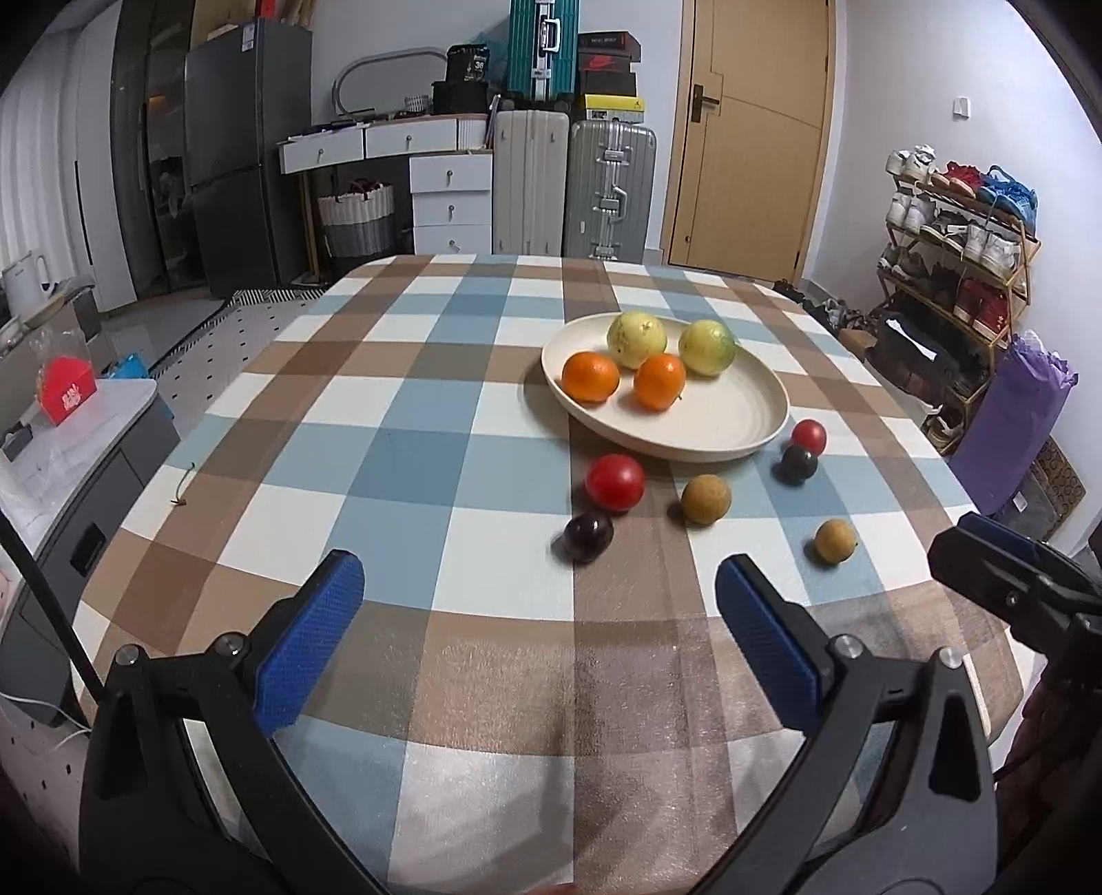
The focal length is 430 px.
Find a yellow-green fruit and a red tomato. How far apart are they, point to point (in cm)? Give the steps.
Yellow-green fruit: pixel (706, 498), depth ~ 21.4 cm
Red tomato: pixel (614, 482), depth ~ 22.0 cm
Difference across the image ~ 5.2 cm
Depth difference = 22.0 - 21.4 = 0.6 cm
Straight-line distance = sqrt(difference across the image**2 + depth difference**2) = sqrt(5.2**2 + 0.6**2) = 5.2 cm
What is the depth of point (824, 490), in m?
0.251
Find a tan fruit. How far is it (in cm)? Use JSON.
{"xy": [835, 539], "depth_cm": 19.3}
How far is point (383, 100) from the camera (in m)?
1.563
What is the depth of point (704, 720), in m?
0.140
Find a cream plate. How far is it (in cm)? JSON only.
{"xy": [724, 418], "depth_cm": 30.4}
